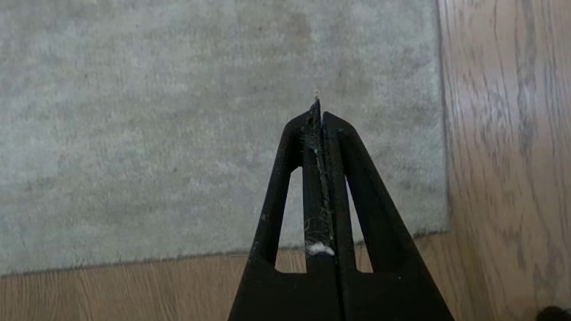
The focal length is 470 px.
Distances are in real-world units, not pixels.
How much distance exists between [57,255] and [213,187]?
22.0 centimetres

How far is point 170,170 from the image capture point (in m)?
0.587

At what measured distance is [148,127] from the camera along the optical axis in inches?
22.97

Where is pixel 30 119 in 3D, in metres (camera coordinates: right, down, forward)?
(-0.323, -0.051, 0.586)

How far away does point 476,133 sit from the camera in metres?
0.590

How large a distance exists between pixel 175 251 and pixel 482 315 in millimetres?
400

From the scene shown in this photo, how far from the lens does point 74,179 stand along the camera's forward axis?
59.0 cm

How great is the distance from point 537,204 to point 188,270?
44.8cm

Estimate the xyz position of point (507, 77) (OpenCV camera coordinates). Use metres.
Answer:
(0.275, -0.103, 0.584)

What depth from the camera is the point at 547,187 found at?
593 millimetres

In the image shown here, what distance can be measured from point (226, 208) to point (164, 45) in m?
0.216

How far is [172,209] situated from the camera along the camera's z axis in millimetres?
590

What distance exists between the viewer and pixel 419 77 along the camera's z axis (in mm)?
575

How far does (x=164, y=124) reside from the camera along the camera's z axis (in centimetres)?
58.3

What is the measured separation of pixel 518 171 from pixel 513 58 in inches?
5.54

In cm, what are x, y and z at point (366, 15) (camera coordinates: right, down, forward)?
(9.8, -17.6, 57.3)

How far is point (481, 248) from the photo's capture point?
1.966ft

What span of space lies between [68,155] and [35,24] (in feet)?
0.553
